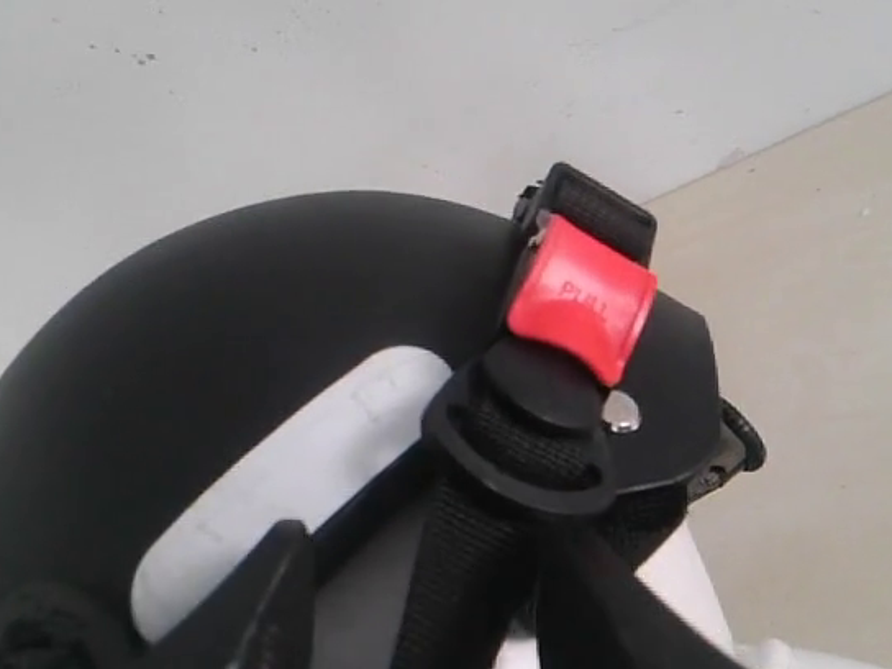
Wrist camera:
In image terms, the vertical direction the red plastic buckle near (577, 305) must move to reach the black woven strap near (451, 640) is down.
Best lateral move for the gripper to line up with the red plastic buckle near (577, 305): right.
